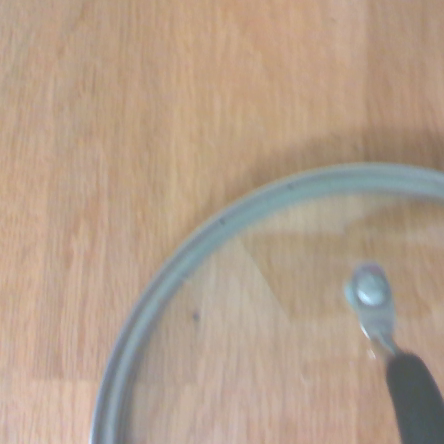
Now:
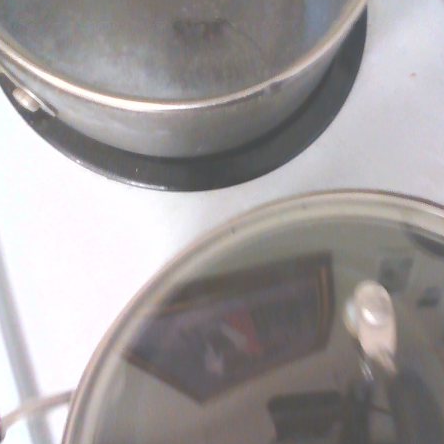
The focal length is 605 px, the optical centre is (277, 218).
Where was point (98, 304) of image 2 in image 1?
out of view
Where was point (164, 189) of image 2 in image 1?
out of view
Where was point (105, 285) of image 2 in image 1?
out of view
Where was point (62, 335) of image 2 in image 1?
out of view
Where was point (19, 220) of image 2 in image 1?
out of view
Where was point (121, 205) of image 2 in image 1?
out of view
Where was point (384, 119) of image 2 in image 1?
out of view
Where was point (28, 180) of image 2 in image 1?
out of view
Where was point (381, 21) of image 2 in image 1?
out of view
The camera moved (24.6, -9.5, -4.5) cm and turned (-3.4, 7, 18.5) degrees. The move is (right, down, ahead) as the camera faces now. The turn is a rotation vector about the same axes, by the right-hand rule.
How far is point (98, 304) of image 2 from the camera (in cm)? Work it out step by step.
Match in image 1: out of view, so can't triangulate
Depth by eye ≈ 28.1 cm
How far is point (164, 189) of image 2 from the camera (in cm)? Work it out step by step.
Match in image 1: out of view, so can't triangulate
Depth by eye ≈ 28.5 cm
